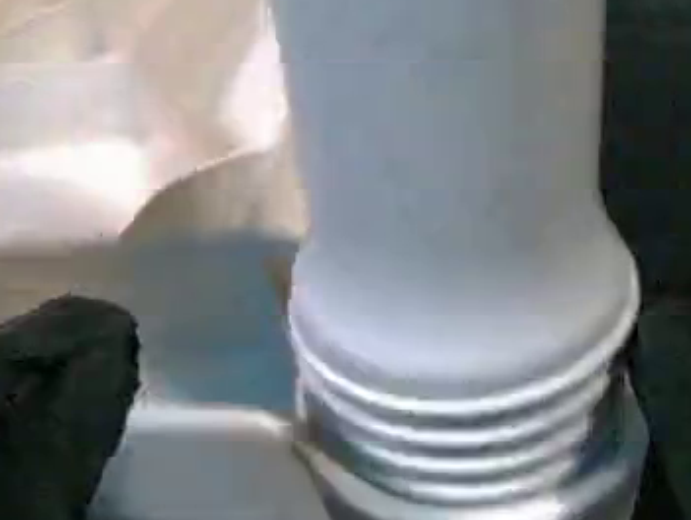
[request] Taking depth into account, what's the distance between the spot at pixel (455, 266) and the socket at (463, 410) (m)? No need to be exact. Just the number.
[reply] 0.02
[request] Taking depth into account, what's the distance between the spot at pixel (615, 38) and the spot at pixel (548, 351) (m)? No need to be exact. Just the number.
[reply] 0.28
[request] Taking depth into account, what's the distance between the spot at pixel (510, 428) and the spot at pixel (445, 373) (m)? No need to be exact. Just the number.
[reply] 0.01
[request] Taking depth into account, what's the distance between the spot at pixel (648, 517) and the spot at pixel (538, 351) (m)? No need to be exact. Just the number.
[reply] 0.07
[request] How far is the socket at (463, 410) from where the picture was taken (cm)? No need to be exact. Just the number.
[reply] 9
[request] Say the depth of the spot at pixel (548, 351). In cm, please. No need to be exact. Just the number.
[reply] 9
